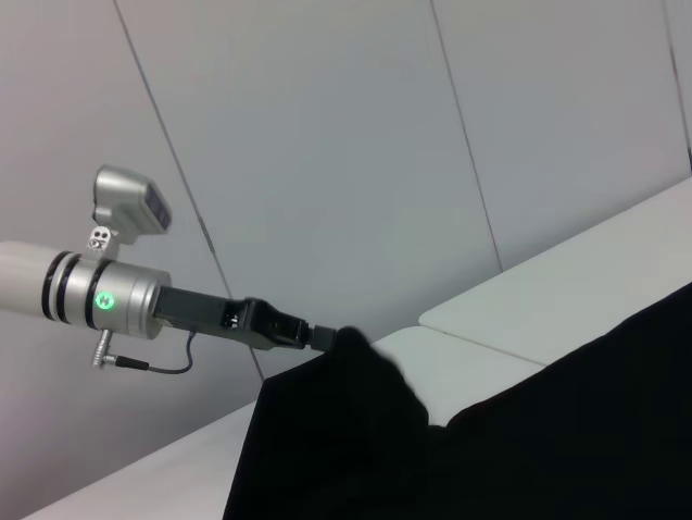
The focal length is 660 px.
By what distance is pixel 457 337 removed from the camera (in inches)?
30.10

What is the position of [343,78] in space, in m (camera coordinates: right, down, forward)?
(-0.003, -0.226, 0.826)

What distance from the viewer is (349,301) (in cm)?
87.9

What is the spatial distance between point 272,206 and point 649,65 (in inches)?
24.48

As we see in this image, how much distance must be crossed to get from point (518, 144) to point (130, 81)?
52.7 cm

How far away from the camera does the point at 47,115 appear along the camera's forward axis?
0.71m

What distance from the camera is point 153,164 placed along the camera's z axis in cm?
75.9

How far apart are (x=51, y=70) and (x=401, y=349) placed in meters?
0.49

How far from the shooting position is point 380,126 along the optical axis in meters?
0.86

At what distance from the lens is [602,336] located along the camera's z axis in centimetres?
63.6

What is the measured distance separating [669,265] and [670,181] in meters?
0.35

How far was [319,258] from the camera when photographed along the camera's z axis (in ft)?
2.80

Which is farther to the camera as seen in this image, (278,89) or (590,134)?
(590,134)

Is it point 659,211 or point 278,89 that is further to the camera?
point 659,211

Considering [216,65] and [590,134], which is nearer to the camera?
[216,65]

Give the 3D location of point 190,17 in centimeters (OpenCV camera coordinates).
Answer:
(-17.4, -27.1, 74.6)

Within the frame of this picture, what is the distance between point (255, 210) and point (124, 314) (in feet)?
1.05

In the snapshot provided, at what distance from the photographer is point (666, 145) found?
1.04 m

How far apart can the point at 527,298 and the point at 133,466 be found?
49.1cm

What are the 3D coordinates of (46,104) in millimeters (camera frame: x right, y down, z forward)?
(-318, -164, 708)

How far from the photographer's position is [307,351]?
86.5cm
